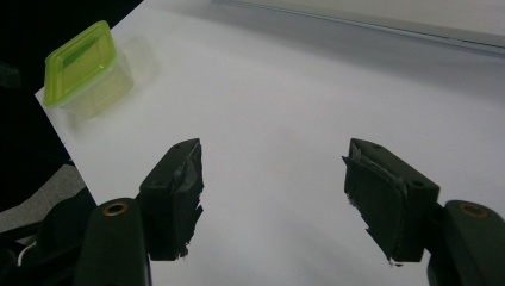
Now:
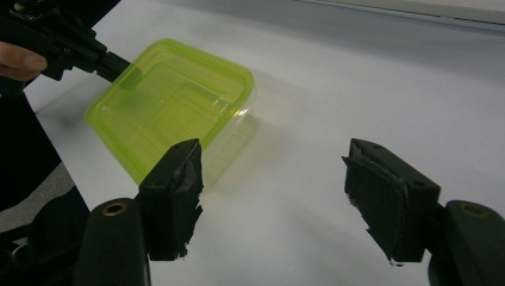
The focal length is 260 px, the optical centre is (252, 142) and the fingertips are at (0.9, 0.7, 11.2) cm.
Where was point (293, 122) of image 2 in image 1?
[292, 126]
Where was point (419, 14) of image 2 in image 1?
[426, 35]
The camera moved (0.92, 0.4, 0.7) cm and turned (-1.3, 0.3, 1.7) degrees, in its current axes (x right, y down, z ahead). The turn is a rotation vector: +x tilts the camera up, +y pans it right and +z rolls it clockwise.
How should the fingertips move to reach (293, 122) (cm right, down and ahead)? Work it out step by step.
Match in image 1: (292, 126)
Lens distortion: small
Corrected for the turn = (292, 126) rotated by (1.3, -0.3, -1.7) degrees = (290, 119)
Shift in x = 290 − 293 = -3 px, too small to triangulate
Estimated depth ≈ 21.2 cm
Right of the camera = (x − centre x) × depth ÷ focal length = (293 − 252) × 21.2 ÷ 260 = 3.3 cm
Down from the camera = (y − centre y) × depth ÷ focal length = (122 − 142) × 21.2 ÷ 260 = -1.6 cm
From the fingertips = (right, down, depth) − fingertips = (3.3, -1.6, 21.2) − (0.9, 0.7, 11.2) = (2.4, -2.3, 10.0) cm
Would closing now pinch that exact spot? no
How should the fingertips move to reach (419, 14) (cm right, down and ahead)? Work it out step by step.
Match in image 1: (426, 35)
Lens distortion: small
Corrected for the turn = (426, 35) rotated by (1.3, -0.3, -1.7) degrees = (422, 23)
Shift in y = 23 − 14 = 9 px, too small to triangulate
Estimated depth ≈ 20.7 cm
Right of the camera ≈ 13.5 cm
Down from the camera ≈ -10.3 cm
From the fingertips = (right, down, depth) − fingertips = (13.5, -10.3, 20.7) − (0.9, 0.7, 11.2) = (12.6, -11.0, 9.5) cm
Would closing now pinch that exact spot? no
